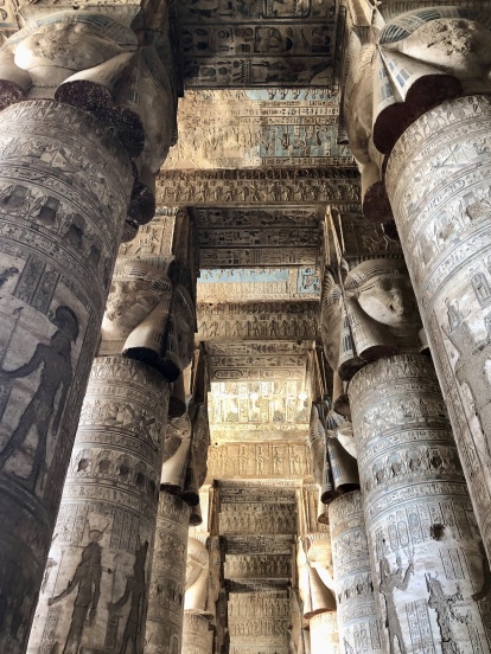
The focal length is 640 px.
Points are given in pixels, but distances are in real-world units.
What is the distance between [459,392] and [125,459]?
120 inches

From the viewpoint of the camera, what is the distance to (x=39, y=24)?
172 inches

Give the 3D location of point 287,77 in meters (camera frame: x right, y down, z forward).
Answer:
(0.37, -2.18, 5.67)

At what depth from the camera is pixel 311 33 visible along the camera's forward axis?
17.6ft

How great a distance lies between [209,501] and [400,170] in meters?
8.55

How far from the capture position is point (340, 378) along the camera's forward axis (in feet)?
20.1

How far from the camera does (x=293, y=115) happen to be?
7.82 meters

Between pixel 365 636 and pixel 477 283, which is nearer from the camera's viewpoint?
pixel 477 283

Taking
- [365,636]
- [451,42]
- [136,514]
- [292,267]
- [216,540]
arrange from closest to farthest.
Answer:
1. [451,42]
2. [136,514]
3. [365,636]
4. [292,267]
5. [216,540]

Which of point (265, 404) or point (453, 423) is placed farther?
point (265, 404)

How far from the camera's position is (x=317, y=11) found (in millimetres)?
5229

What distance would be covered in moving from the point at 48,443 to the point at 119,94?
2398 millimetres

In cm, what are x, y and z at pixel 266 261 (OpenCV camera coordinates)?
(26, -83, 819)

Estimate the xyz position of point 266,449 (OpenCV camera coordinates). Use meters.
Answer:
(0.39, 2.29, 12.01)

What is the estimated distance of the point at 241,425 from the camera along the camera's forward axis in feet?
39.5

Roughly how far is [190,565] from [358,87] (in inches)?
295

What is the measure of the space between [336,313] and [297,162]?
250cm

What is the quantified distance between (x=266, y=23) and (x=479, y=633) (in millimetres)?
4761

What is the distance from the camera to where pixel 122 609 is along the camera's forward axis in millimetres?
4547

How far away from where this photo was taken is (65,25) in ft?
14.0

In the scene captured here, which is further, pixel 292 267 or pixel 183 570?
pixel 292 267

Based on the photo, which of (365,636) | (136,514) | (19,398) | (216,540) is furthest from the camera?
(216,540)

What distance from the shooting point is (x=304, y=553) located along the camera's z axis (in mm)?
10325
